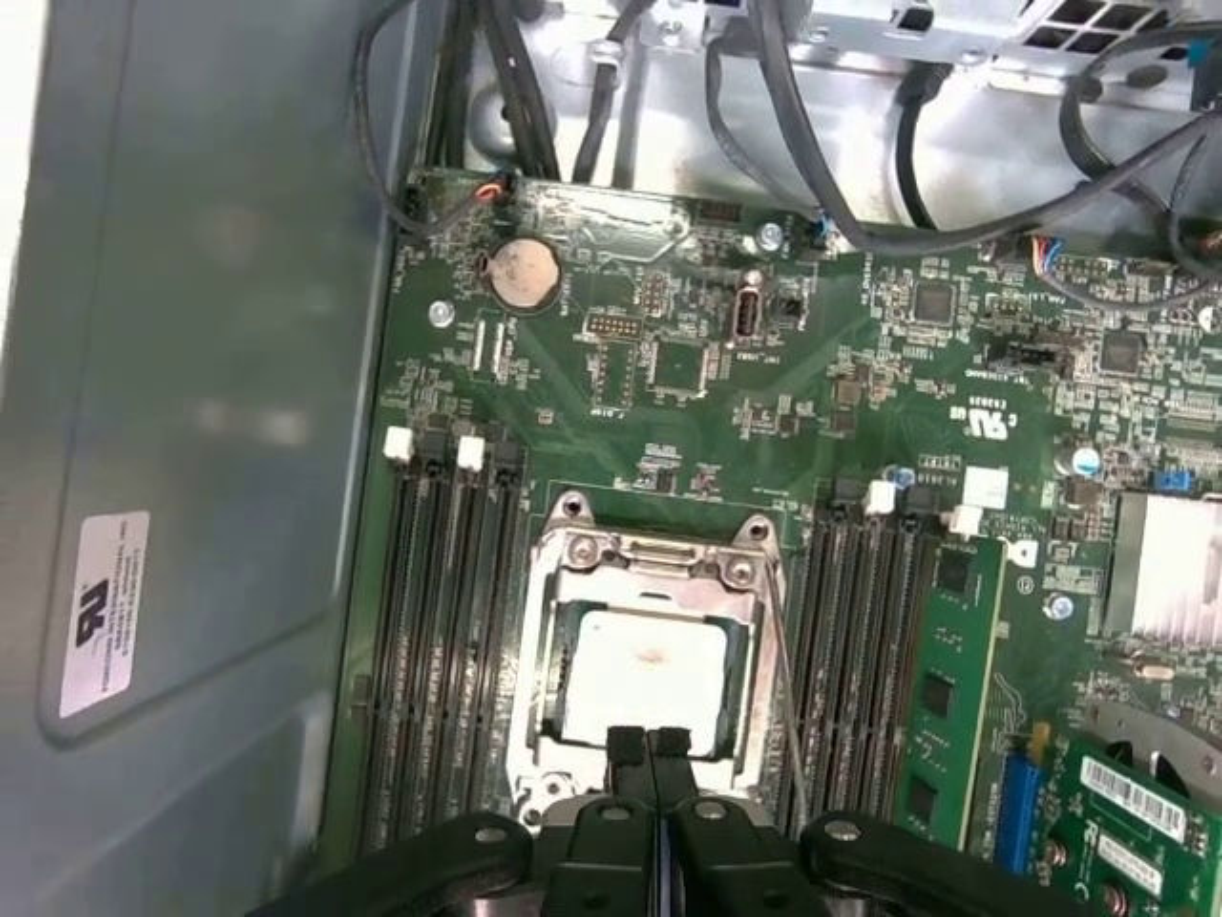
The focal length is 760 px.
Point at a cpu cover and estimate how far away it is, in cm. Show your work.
Location: (642, 556)
Opposite edges: (522, 647), (774, 677)
Span in pixels = sqrt((774 - 522)^2 + (677 - 647)^2) = 254 px
Physical span: about 7.5 cm
Depth = focal length * physical span / span in pixels = 760 * 7.5 / 254 = 22.4 cm
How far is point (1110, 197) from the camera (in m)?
0.237
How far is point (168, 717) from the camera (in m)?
0.140
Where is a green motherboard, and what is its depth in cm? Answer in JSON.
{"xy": [631, 383], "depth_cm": 22.6}
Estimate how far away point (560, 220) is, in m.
0.227
